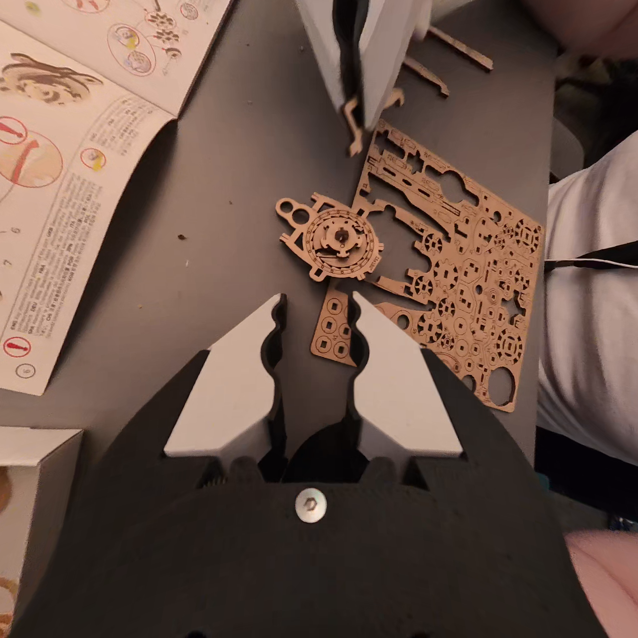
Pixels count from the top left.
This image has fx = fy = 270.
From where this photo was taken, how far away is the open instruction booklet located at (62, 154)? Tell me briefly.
Approximately 0.110 m.
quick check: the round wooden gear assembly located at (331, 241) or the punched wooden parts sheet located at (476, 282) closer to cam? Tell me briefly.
That would be the round wooden gear assembly.
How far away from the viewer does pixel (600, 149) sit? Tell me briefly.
Approximately 1.381 m.
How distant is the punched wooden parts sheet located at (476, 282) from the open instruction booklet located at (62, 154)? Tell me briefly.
Just about 0.251 m.
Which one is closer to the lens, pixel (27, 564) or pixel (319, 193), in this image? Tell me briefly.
Looks like pixel (27, 564).
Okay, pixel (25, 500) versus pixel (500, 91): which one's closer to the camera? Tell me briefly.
The nearer one is pixel (25, 500).
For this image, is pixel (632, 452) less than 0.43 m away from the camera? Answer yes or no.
Yes.
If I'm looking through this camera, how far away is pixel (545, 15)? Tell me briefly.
Somewhere near 0.240 m.
